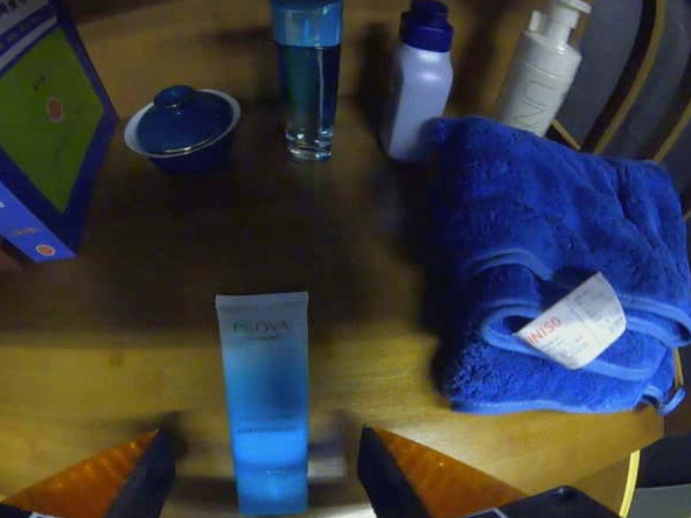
Operator: distance from camera to the folded blue towel near x=551, y=249? Give it in centimeters. Just the number.
Robot: 14.7
Operator: Which is closer to where the photo was taken from, the tall blue bottle near x=309, y=74 or the spot at x=252, y=128?
Robot: tall blue bottle near x=309, y=74
Operator: How far apart are the blue cap near x=426, y=26 and the folded blue towel near x=551, y=249 in real space, point to point? Give it in centimeters. Just the number.
Robot: 14.4
Operator: From the viewpoint of this shot, is the blue lidded bowl near x=182, y=126 under 8 cm away?
Robot: Nope.
Operator: If you stretched a string from the tall blue bottle near x=309, y=74 straight to the spot at x=144, y=386, how long would it be? Give it in centimeters. Just the number.
Robot: 21.0
Operator: Which lies at a shorter distance from the camera: the white pump bottle near x=542, y=62 or the wooden countertop near x=60, y=365?
Robot: wooden countertop
Operator: Checking: how far is the pale blue tube near x=264, y=378 from my camera right now? Give it in centimeters. Just the number.
Robot: 16.9
Operator: quick check: the blue cap near x=426, y=26 or the spot at x=398, y=450 closer to cam?
Robot: spot at x=398, y=450
